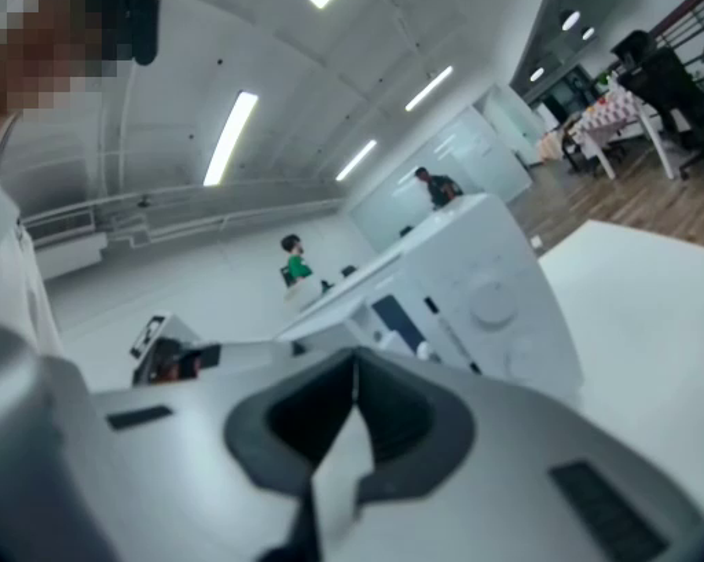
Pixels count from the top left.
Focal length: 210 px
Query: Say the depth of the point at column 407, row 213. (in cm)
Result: 499.1 cm
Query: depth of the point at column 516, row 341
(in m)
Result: 0.157 m
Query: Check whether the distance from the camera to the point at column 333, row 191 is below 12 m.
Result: yes
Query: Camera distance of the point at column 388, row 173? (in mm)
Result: 4782 mm
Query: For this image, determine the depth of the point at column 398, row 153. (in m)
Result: 4.470 m
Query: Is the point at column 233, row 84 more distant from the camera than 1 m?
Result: yes
